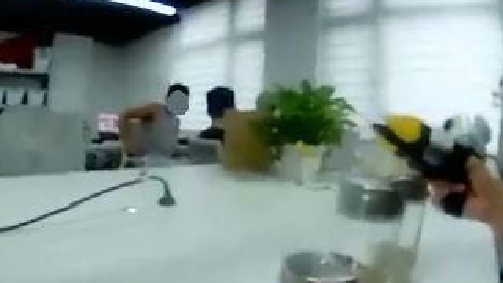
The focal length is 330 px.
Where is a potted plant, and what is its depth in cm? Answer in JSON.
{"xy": [305, 120], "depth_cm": 111.7}
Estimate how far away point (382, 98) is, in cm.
250.2
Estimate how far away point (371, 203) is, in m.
0.22
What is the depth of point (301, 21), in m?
3.00
